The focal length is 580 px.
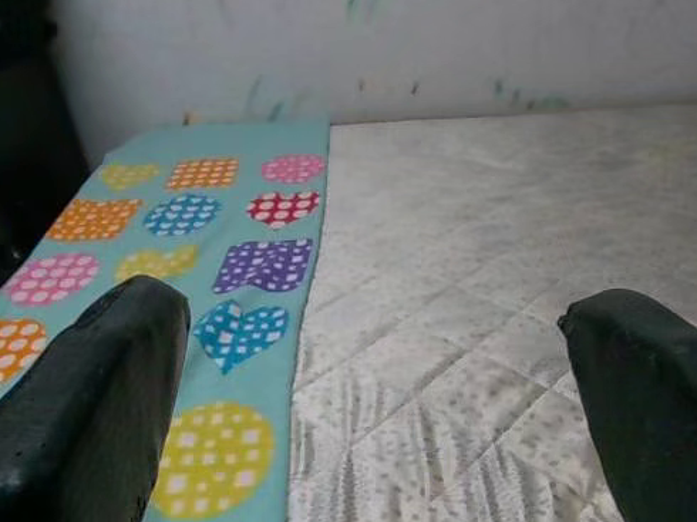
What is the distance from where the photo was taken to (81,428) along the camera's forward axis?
60 millimetres

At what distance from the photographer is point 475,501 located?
500 millimetres

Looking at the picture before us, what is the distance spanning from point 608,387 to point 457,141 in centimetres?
116.6

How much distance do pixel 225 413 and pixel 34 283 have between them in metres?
0.42

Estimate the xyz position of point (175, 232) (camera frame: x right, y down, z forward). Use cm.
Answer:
(-28.3, -4.6, 93.7)

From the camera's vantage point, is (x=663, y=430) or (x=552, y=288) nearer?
(x=663, y=430)

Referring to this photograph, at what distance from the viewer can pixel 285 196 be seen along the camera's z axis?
3.354 ft

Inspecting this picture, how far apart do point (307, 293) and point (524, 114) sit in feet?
2.62

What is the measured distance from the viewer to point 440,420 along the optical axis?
58.0cm

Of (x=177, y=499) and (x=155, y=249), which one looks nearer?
(x=177, y=499)

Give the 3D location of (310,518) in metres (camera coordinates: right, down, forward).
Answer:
(-0.033, 0.226, 0.496)

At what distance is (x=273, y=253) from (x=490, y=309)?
13.01 inches

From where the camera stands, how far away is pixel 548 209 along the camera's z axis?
0.94m

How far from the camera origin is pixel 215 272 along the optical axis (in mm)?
830

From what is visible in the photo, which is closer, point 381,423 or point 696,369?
point 696,369

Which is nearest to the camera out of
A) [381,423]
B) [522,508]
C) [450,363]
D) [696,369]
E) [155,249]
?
[696,369]

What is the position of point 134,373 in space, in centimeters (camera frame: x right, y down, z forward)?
(-2.8, 1.5, 7.4)

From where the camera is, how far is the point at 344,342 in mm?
694

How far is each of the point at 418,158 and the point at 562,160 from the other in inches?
10.49

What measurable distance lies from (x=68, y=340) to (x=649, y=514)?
0.08 metres

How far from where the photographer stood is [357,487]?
0.52 metres

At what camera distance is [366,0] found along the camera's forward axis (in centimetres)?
123.5

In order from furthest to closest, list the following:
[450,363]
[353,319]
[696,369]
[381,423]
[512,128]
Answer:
[512,128] > [353,319] > [450,363] > [381,423] > [696,369]
